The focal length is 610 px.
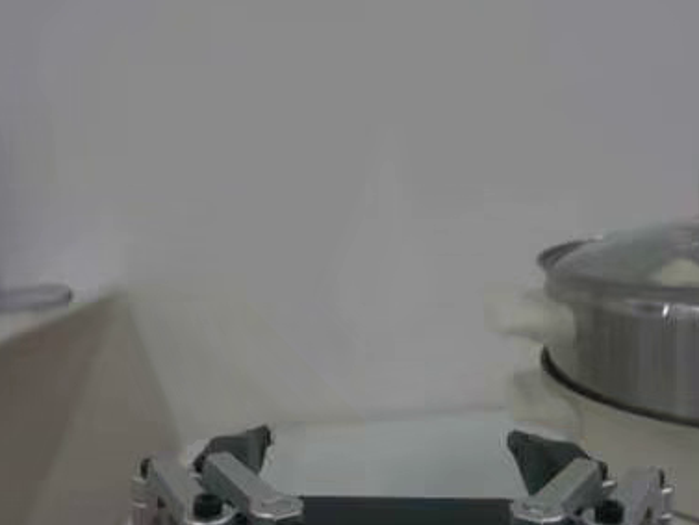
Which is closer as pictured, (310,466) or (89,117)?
(310,466)

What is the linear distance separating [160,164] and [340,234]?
0.222 m

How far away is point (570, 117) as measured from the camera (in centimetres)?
66.6

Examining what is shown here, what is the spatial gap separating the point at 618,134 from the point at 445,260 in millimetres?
232

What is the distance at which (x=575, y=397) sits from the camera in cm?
37.4

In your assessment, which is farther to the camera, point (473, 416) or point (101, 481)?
point (101, 481)

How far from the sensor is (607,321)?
1.122ft

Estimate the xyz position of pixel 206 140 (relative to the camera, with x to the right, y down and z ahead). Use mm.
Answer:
(-162, -138, 705)

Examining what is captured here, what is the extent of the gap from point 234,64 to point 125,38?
0.417ft

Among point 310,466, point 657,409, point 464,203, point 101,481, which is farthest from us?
point 101,481

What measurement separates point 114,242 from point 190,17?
0.883 feet

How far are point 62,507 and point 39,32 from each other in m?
0.577

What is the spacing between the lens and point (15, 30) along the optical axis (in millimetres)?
709

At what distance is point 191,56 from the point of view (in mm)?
695

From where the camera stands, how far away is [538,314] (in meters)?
0.383

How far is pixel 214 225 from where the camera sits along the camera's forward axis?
71.6cm

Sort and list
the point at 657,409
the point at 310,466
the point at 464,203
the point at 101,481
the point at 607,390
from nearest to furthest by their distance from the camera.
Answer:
1. the point at 657,409
2. the point at 607,390
3. the point at 310,466
4. the point at 464,203
5. the point at 101,481

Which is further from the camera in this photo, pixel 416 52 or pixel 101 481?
pixel 101 481

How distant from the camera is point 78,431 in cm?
76.1

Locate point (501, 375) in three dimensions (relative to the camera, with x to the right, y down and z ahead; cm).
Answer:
(17.9, 13.3, 70.6)

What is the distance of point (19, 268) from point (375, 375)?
1.465 ft

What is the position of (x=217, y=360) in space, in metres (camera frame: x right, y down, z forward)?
(-0.158, 0.119, 0.735)

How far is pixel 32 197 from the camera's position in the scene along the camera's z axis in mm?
730
